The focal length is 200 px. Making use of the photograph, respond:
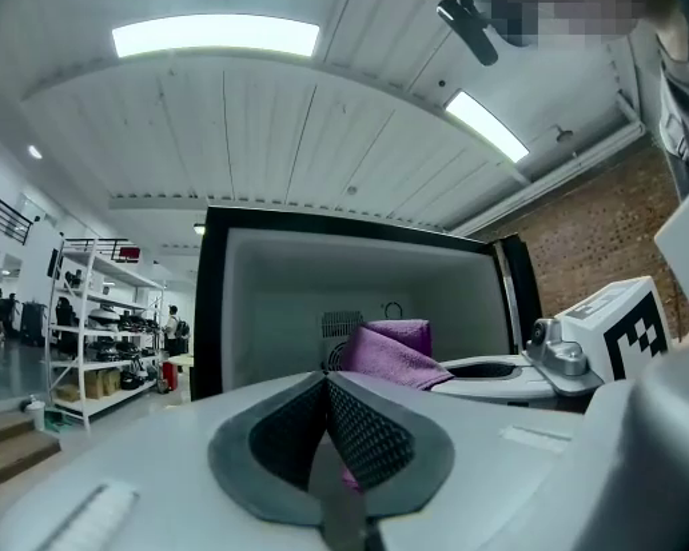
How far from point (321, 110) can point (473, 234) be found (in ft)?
10.652

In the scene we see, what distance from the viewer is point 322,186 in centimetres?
247.3

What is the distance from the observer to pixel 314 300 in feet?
1.242

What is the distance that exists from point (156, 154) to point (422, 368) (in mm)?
2714

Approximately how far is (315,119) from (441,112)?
1102 mm

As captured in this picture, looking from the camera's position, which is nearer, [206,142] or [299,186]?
[206,142]

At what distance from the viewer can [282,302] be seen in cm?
35.2

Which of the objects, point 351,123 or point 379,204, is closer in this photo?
point 351,123

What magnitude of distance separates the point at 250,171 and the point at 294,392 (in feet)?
8.330

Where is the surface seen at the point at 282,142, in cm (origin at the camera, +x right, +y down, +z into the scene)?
(-58.8, -132.6, 171.5)

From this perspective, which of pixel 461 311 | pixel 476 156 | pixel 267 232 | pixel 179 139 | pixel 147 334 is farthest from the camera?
pixel 147 334

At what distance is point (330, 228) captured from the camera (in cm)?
19.0

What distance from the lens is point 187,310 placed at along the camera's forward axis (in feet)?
10.786

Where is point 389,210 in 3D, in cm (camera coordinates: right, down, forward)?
(73.5, -106.0, 317.9)

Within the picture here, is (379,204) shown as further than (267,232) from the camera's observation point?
Yes

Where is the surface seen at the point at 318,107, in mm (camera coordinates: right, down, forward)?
(-191, -1434, 1411)

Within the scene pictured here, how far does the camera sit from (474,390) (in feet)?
0.350

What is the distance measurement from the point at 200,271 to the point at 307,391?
121mm

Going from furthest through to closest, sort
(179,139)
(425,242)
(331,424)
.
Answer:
(179,139)
(425,242)
(331,424)

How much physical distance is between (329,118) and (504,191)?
2900 millimetres

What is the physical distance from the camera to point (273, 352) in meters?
0.326

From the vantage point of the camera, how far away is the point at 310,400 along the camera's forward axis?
90mm

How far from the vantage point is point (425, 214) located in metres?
3.381
